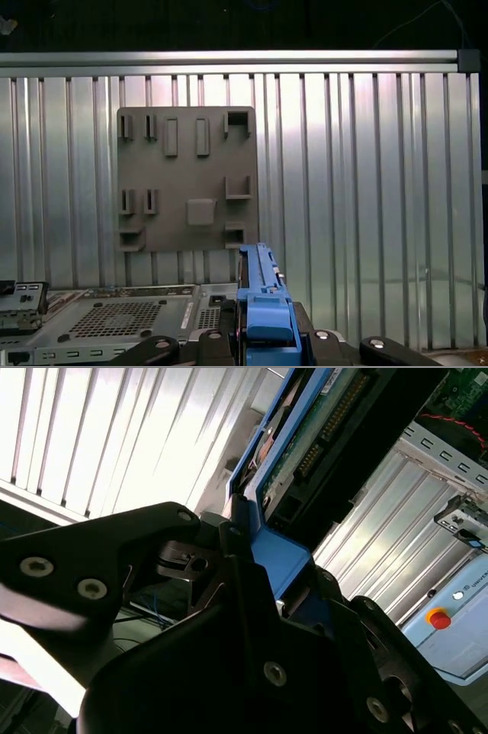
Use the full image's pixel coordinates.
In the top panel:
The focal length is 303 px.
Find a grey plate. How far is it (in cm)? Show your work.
Position in the image: (186, 179)
Edge pixels: (186, 107), (189, 250)
Span in pixels = √((189 - 186)² + (250 - 107)²) = 143 px
Actual span ≈ 21.6 cm
Depth = focal length × actual span / span in pixels = 303 × 21.6 / 143 = 45.8 cm
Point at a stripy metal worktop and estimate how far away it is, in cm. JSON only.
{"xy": [366, 191], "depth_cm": 48.1}
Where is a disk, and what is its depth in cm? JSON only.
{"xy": [261, 301], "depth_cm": 12.6}
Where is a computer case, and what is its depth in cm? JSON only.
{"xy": [115, 320], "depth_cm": 33.8}
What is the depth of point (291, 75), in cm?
47.4
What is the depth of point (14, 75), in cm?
44.6
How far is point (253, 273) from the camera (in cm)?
17.4
